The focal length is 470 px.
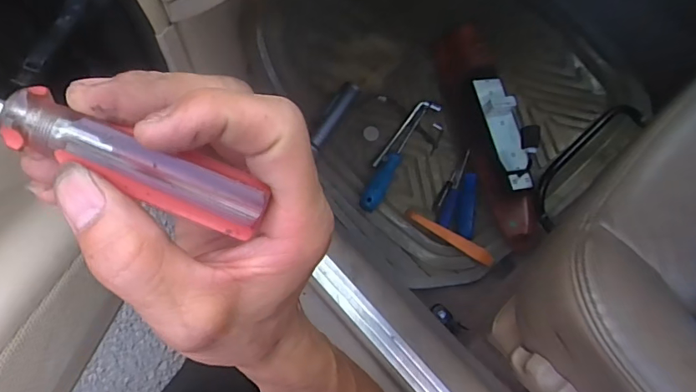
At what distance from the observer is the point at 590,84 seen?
2.451ft

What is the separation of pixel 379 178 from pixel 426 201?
3.08 inches

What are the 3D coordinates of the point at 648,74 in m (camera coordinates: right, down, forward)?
(0.410, -0.165, 0.660)

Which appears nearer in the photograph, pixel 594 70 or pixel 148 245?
pixel 148 245

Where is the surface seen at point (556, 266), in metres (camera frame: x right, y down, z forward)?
(0.184, 0.062, 0.418)

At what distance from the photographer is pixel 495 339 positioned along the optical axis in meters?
0.563

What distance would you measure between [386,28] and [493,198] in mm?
324

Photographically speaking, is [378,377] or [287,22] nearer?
[378,377]

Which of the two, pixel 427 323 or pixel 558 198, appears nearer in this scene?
pixel 427 323

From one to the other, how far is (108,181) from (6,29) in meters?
0.273

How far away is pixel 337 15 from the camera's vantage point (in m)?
0.746

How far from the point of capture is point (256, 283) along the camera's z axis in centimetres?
16.7

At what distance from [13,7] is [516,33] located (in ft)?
2.234

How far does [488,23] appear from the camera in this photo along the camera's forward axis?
789mm

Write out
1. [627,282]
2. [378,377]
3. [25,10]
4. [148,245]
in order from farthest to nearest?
[378,377] > [627,282] > [25,10] > [148,245]

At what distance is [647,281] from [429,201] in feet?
1.038

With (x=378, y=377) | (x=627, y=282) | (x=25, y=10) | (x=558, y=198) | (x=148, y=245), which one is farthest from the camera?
(x=558, y=198)

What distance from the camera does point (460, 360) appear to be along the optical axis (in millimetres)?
532

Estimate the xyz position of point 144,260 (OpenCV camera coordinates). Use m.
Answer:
(-0.063, 0.020, 0.143)

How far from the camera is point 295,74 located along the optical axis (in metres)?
0.706

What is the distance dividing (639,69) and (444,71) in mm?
271

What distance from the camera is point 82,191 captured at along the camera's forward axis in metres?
0.141

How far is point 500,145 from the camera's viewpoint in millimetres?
647
